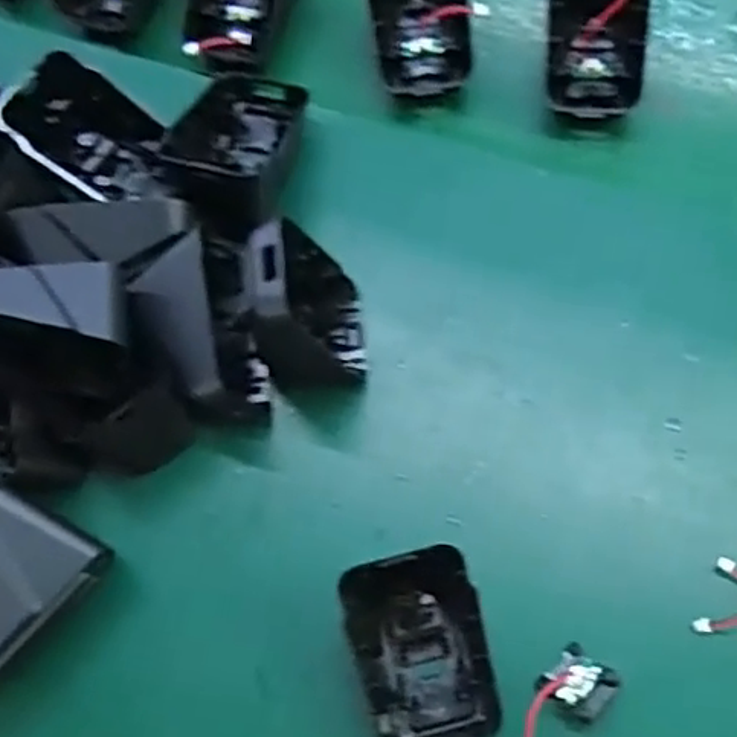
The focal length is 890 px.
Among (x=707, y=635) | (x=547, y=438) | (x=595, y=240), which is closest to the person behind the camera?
(x=707, y=635)

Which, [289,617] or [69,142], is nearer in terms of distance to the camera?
[289,617]

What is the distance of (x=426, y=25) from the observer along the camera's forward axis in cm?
41.4

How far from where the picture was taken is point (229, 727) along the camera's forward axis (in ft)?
1.027

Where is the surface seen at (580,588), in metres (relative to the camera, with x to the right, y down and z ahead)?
(0.079, 0.081, 0.319)

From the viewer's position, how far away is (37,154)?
1.231 feet

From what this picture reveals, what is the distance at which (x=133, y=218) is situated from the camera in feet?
1.164

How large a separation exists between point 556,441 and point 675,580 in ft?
0.223

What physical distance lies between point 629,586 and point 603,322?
10.6cm

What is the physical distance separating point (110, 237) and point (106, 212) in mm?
12

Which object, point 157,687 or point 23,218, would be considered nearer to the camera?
point 157,687

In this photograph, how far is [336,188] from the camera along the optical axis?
0.397 metres

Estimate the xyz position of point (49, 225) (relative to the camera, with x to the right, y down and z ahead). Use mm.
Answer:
(-119, -52, 356)

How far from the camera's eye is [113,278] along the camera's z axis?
1.106 ft

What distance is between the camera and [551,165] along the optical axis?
0.396m

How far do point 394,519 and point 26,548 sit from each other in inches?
5.03

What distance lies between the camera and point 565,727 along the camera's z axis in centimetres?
30.0

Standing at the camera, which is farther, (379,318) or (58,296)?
(379,318)

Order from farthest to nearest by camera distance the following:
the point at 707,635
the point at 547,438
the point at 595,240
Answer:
the point at 595,240, the point at 547,438, the point at 707,635

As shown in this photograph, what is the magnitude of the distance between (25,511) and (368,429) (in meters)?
0.125

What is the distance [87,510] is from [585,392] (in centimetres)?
19.8

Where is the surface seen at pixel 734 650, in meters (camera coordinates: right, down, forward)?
(0.131, 0.101, 0.301)

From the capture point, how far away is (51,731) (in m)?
0.322
